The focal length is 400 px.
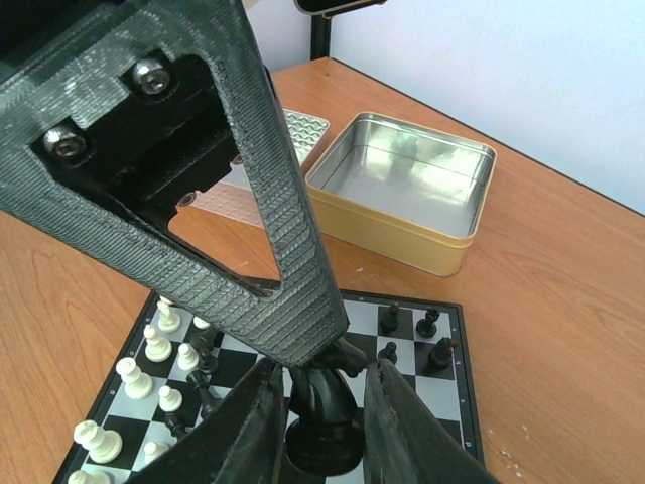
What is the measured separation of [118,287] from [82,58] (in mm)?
343

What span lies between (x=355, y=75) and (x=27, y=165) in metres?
0.725

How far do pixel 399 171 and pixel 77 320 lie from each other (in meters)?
0.404

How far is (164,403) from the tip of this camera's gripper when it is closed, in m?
0.231

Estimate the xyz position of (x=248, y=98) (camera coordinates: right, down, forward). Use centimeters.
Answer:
(-1.4, -2.8, 7.7)

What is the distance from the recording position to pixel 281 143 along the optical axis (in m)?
0.079

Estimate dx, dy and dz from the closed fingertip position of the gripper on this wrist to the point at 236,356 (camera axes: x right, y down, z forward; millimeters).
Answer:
(-71, 61, 221)

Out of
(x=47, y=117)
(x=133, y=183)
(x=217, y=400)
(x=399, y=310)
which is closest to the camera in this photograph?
(x=47, y=117)

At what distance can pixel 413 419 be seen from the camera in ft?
0.204

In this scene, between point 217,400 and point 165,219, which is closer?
point 165,219

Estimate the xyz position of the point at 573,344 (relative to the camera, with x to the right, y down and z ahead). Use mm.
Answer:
(233, 96, 361)

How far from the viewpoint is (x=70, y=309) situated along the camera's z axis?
35.4 centimetres

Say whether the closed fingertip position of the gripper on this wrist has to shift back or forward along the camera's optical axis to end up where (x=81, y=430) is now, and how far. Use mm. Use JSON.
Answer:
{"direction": "forward", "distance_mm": 135}

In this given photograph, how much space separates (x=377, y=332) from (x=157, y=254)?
11.19 inches

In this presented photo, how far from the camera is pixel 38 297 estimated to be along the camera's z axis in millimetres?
360

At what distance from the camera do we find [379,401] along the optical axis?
0.244 ft

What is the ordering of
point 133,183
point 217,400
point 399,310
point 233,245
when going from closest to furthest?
1. point 133,183
2. point 217,400
3. point 399,310
4. point 233,245

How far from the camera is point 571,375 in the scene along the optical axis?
0.340m

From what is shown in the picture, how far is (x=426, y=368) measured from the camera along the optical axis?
0.320 m

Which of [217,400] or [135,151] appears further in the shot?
[217,400]

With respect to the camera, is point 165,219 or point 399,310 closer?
point 165,219

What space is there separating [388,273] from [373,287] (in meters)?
0.026

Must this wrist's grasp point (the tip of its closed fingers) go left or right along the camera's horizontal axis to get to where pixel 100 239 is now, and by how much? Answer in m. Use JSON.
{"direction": "left", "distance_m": 0.045}

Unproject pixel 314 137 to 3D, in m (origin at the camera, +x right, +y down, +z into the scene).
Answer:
(-0.009, -0.135, 0.521)

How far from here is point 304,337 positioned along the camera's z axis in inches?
3.13

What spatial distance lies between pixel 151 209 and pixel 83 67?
0.043 meters

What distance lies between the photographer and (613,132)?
508 millimetres
